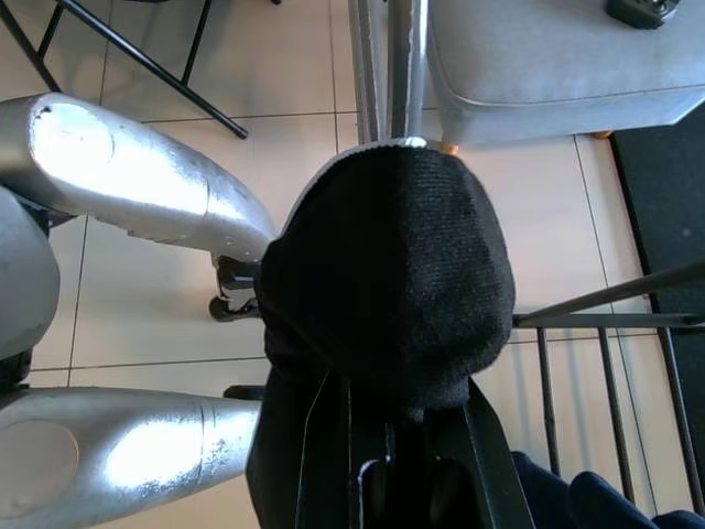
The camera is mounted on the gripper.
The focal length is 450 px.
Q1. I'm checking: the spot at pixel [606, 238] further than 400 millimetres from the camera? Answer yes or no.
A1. Yes

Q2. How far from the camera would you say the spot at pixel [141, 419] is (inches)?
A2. Around 13.5 inches

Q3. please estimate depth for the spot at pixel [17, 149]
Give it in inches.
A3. Around 11.0 inches

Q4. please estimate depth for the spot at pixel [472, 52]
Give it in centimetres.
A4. Around 65.2 centimetres

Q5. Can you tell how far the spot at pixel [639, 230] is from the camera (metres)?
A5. Around 0.929 metres

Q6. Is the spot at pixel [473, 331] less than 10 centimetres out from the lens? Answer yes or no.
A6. Yes

